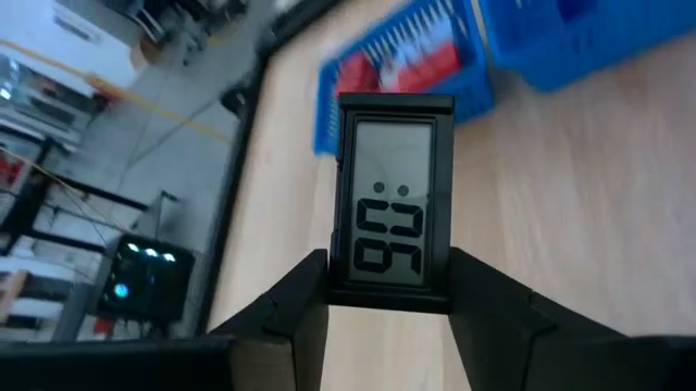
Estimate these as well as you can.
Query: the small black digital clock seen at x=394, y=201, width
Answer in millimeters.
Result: Probably around 31 millimeters.
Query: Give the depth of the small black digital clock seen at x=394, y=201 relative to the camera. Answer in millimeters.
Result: Approximately 96 millimeters.
